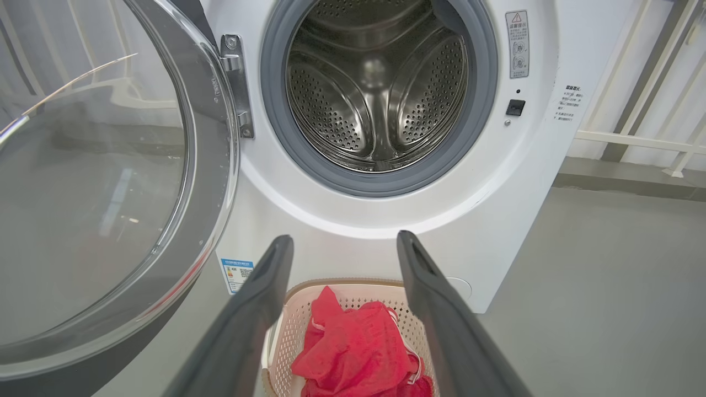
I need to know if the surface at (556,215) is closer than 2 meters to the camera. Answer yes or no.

Yes.

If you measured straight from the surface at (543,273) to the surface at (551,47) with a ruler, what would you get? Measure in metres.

Approx. 0.591 meters.

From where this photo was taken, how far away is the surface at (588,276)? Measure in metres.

Approx. 0.677 meters.

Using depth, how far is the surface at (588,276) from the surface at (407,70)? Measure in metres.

Approx. 0.704 meters.

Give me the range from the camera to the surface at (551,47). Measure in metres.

Approx. 0.313 meters.

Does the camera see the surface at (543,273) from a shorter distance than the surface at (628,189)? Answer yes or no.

Yes.

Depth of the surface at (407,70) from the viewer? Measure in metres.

Approx. 0.580 meters.

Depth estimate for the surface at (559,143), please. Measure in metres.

Approx. 0.367 meters.

